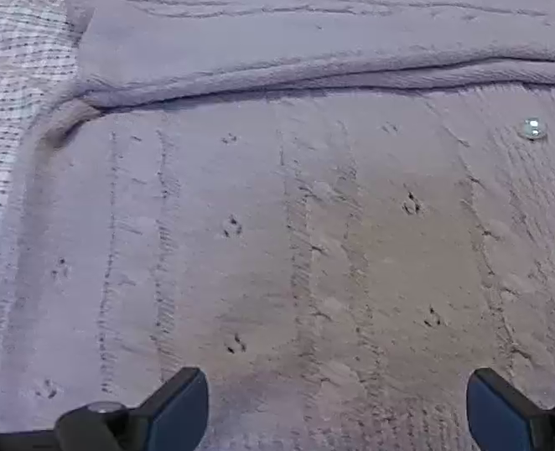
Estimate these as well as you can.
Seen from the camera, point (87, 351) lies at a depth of 22.0cm.
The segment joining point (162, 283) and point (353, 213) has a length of 8.2cm.
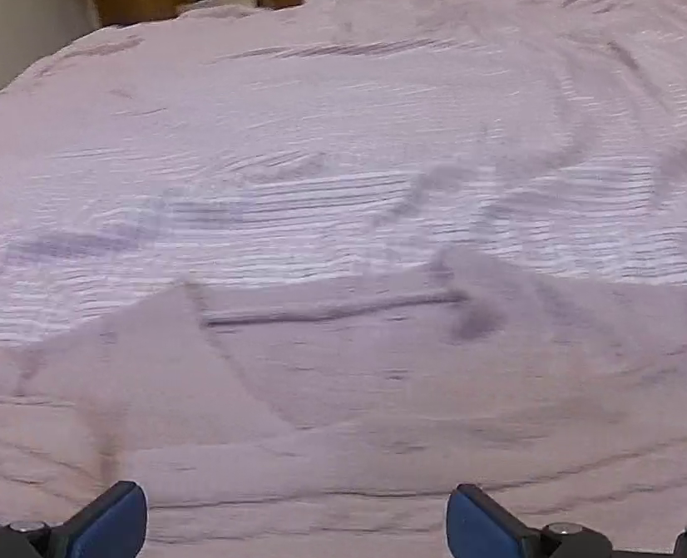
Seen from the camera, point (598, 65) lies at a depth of 68.6cm.
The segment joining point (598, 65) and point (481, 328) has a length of 52.2cm.
